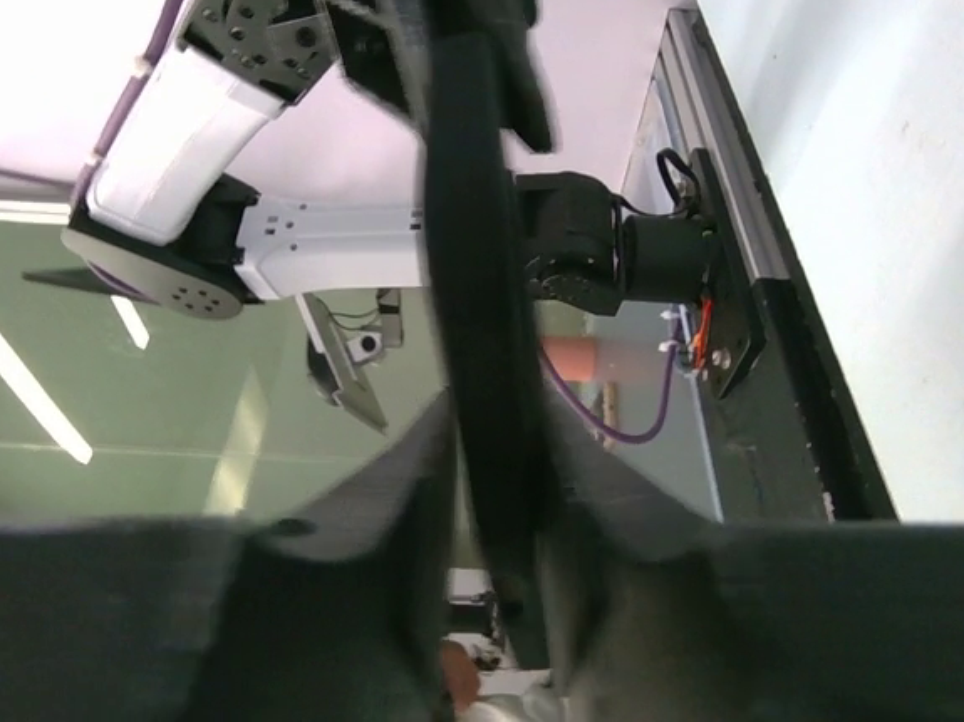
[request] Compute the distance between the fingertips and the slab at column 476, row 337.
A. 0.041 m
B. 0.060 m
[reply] B. 0.060 m
